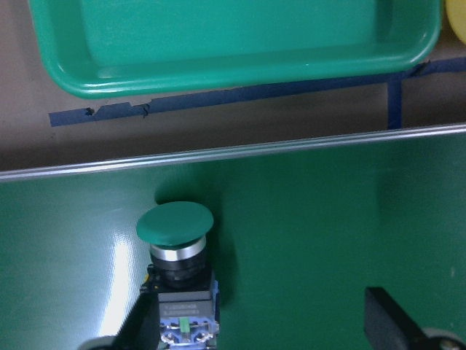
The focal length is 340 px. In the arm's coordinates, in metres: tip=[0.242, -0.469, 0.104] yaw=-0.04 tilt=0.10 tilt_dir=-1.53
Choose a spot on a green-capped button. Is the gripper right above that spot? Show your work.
Green-capped button: pixel (172, 224)
Where the gripper would land: (254, 262)
Error right in the image ≈ -0.044 m
Error up in the image ≈ 0.030 m
Image right, in the arm's axes = (cos(yaw), sin(yaw)) = (cos(-0.04), sin(-0.04)) = (0.999, -0.040)
Image up, in the arm's axes = (-sin(yaw), cos(yaw)) = (0.040, 0.999)
Move = error right * image right + error up * image up = -0.044 * (0.999, -0.040) + 0.030 * (0.040, 0.999) = (-0.043, 0.032) m
New position = tip + move = (0.242, -0.469) + (-0.043, 0.032) = (0.199, -0.437) m
Length of the move = sqrt((-0.043)^2 + 0.032^2) = 0.054 m
Lined up (within 0.02 m)? 0.054 >= 0.02, so no
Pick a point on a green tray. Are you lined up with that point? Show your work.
Green tray: pixel (115, 47)
Where the gripper would land: (254, 262)
Error right in the image ≈ -0.091 m
Error up in the image ≈ 0.131 m
Image right, in the arm's axes = (cos(yaw), sin(yaw)) = (cos(-0.04), sin(-0.04)) = (0.999, -0.040)
Image up, in the arm's axes = (-sin(yaw), cos(yaw)) = (0.040, 0.999)
Move = error right * image right + error up * image up = -0.091 * (0.999, -0.040) + 0.131 * (0.040, 0.999) = (-0.086, 0.135) m
New position = tip + move = (0.242, -0.469) + (-0.086, 0.135) = (0.156, -0.334) m
Length of the move = sqrt((-0.086)^2 + 0.135^2) = 0.160 m
Lined up (within 0.02 m)? 0.160 >= 0.02, so no
